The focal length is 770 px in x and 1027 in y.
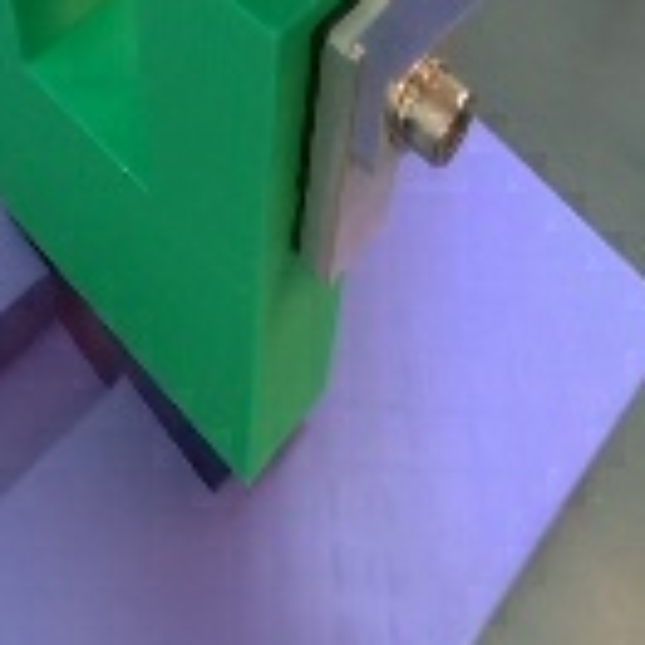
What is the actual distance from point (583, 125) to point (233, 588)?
0.236m

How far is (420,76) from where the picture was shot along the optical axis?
113 millimetres

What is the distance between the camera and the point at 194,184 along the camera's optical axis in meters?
0.136

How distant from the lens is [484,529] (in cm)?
20.5

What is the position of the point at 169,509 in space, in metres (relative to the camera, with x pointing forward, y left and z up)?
(0.192, 0.039, -0.035)

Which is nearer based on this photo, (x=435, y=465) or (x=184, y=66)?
(x=184, y=66)

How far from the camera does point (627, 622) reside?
260 mm

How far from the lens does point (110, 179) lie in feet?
0.514

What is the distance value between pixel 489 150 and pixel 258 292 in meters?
0.140

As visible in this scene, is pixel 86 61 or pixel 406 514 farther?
pixel 406 514

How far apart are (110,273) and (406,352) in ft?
0.285

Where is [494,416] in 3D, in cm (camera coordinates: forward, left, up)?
(21.9, -4.6, -1.9)

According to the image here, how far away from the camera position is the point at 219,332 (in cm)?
15.5

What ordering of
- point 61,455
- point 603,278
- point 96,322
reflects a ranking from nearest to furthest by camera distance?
point 61,455 → point 96,322 → point 603,278

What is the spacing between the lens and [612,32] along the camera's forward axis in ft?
1.231

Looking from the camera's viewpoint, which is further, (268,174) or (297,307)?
(297,307)

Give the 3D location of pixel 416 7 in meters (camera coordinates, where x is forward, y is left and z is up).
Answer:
(0.108, -0.013, 0.032)

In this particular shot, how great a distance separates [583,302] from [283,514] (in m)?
0.104

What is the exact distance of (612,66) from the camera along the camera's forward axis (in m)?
0.366

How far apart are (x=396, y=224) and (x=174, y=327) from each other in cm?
9.4

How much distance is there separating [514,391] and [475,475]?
0.078 ft

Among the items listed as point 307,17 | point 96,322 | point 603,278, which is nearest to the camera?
point 307,17

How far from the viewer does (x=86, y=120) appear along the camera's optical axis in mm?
156
